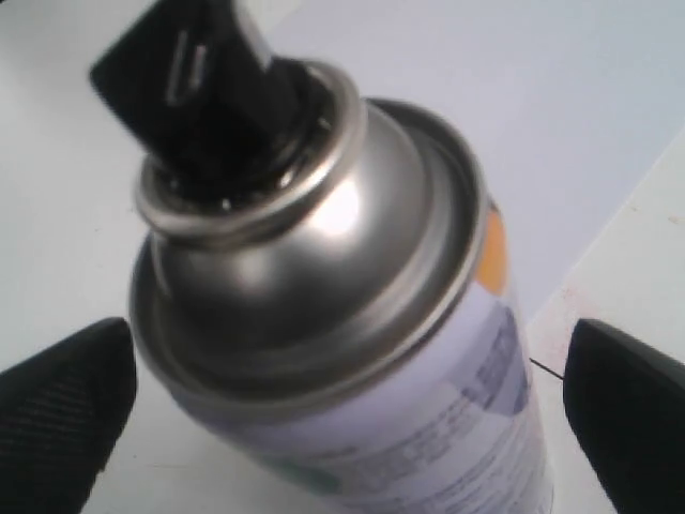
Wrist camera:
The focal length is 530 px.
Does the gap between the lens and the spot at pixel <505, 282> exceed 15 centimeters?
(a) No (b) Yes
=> (a) No
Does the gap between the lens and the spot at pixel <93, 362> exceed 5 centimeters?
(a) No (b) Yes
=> (b) Yes
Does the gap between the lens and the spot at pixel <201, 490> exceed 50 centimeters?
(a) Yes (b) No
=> (b) No
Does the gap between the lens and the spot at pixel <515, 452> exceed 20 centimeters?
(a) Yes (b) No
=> (b) No
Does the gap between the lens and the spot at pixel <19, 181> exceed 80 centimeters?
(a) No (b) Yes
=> (a) No
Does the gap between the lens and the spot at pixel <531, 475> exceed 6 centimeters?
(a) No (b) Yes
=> (b) Yes
